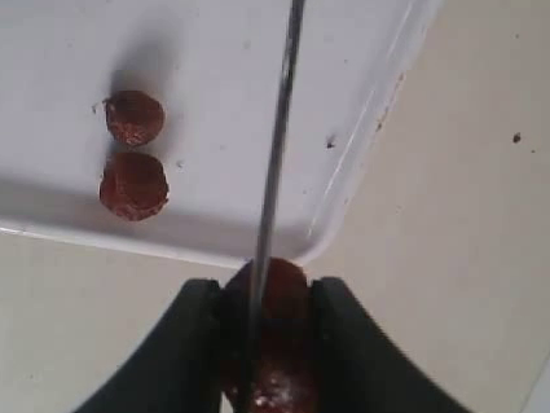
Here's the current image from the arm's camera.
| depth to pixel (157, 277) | 30.5 cm |
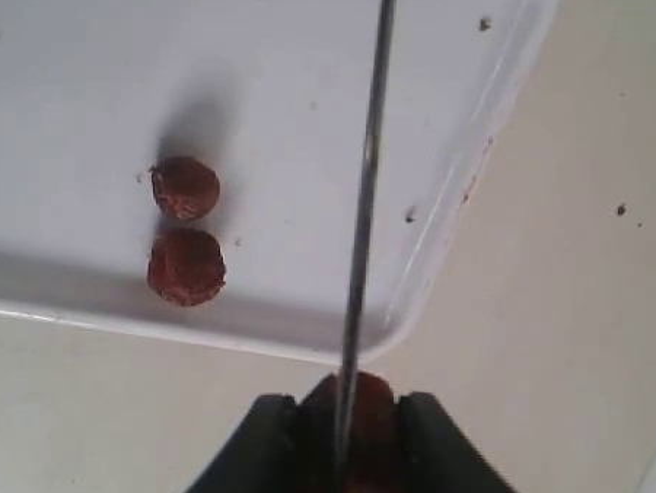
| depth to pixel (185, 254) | 25.4 cm |
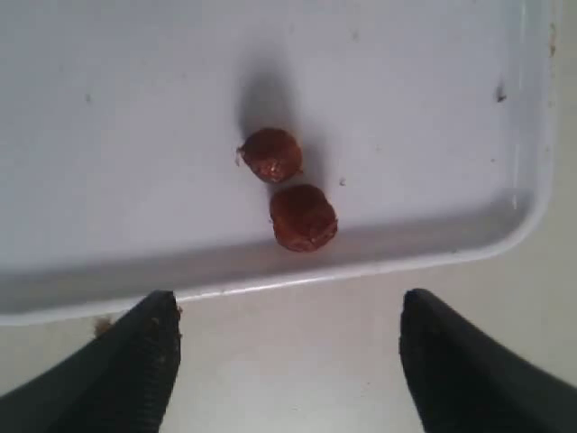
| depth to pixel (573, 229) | 20.9 cm |
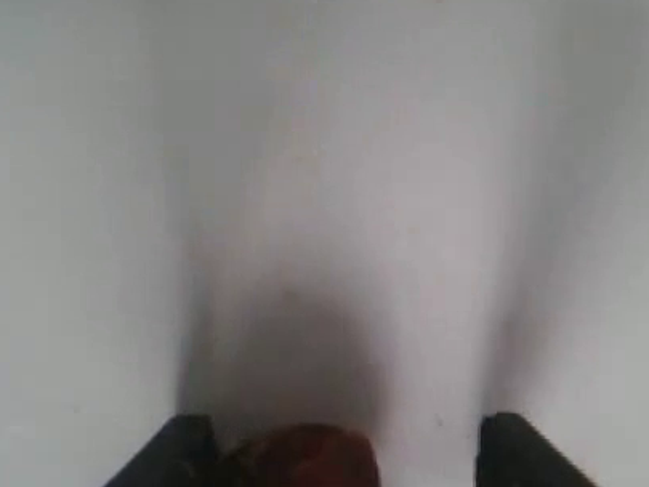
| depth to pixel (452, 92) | 11.1 cm |
